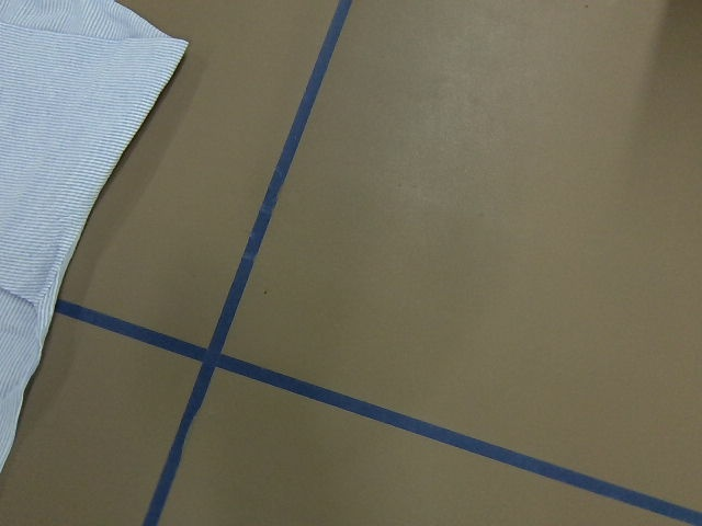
### What's the depth of point (287, 196) in this frame? [metres] Reply in plain English.
I'd estimate 0.385 m.

### From where this photo was taken, how far away is point (6, 442)? [metres] Reply in plain English.
0.354 m or so.

### please estimate depth for point (548, 415)
[metres] Reply in plain English.
Roughly 0.368 m from the viewpoint.

### Work out how far point (494, 357) is from the camera's viewpoint. [metres] Reply in plain English.
The camera is 0.373 m from point (494, 357).

### So how far away from us is point (614, 267) in this picture? [metres] Reply in plain English.
Maybe 0.384 m.

